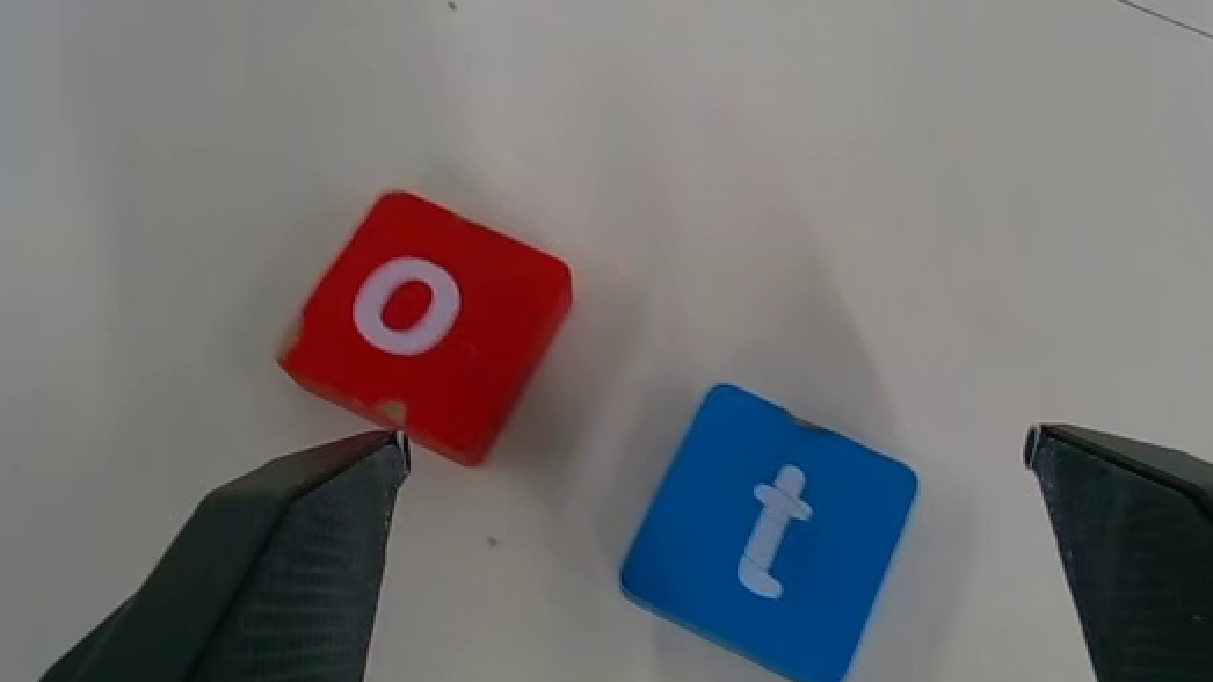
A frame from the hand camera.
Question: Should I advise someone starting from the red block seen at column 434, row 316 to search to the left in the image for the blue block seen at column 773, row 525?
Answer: no

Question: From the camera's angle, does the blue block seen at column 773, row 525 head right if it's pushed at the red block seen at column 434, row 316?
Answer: no

